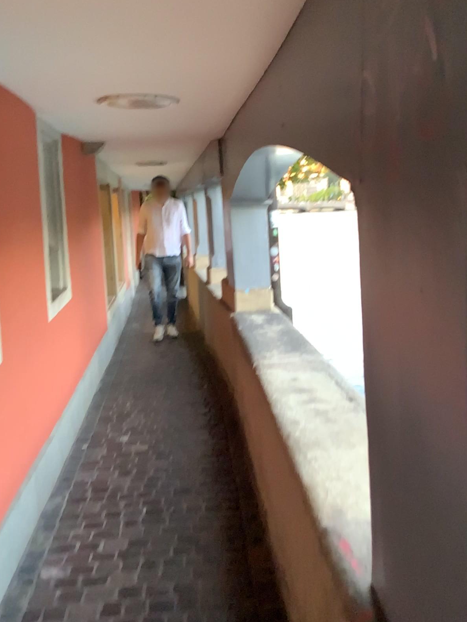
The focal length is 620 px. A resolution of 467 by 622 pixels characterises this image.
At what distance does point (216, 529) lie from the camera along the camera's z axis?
9.36 feet

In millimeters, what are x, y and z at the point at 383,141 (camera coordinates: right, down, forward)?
(258, -291, 1051)

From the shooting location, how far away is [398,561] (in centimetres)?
117

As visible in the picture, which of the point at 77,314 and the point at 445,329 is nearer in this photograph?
the point at 445,329

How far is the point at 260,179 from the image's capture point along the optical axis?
13.5 ft

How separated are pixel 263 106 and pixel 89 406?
268 centimetres

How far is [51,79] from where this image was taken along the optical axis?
2612mm

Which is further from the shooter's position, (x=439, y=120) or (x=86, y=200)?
(x=86, y=200)

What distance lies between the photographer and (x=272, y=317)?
13.8 ft

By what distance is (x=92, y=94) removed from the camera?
2952mm

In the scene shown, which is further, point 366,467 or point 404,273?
point 366,467

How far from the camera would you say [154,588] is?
2444 millimetres

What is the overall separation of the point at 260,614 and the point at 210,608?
0.61 feet

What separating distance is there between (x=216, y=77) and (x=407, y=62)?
1799mm

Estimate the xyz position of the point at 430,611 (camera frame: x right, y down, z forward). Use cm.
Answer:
(31, 48, 101)

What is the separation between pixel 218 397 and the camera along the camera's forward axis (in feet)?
15.5

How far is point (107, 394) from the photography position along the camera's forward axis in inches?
189

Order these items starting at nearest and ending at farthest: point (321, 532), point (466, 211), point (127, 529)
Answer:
point (466, 211) < point (321, 532) < point (127, 529)

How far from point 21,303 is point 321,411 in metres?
1.43

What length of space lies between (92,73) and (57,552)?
200cm

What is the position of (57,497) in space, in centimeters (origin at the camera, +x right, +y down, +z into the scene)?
(-89, 94, 321)

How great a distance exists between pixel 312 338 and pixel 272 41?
6.05 feet

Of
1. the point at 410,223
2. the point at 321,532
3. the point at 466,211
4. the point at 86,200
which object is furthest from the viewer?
the point at 86,200
